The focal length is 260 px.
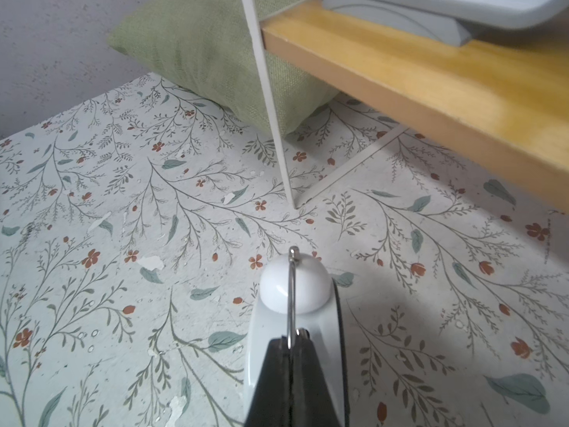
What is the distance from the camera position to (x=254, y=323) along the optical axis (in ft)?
0.43

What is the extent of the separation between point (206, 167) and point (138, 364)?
20.7cm

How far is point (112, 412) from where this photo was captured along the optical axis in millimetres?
197

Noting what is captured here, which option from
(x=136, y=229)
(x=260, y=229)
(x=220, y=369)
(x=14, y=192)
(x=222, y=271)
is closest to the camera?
(x=220, y=369)

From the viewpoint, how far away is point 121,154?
0.38 m

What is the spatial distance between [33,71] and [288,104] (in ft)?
1.80

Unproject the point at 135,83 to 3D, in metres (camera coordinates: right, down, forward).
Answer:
(-0.285, -0.234, 0.500)

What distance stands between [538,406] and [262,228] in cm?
23.2

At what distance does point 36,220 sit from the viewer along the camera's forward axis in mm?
327

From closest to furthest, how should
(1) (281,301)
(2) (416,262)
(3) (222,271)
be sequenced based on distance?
1. (1) (281,301)
2. (2) (416,262)
3. (3) (222,271)

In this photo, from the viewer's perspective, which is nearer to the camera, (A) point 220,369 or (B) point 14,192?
(A) point 220,369

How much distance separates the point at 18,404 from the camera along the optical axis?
211mm

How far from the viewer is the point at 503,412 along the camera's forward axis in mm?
162

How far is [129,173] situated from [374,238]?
1.046 ft

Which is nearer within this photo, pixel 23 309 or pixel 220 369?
pixel 220 369

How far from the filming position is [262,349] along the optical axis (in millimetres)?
122

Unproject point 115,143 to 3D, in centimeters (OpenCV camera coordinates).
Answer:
(-25.3, -9.8, 39.4)

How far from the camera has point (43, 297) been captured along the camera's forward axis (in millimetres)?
263

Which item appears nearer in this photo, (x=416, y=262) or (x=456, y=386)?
(x=456, y=386)

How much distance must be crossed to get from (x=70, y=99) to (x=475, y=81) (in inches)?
27.33

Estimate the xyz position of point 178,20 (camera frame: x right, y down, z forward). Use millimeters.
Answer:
(-138, -234, 336)

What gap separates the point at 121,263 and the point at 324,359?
9.58 inches

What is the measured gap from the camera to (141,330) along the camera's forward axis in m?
0.23
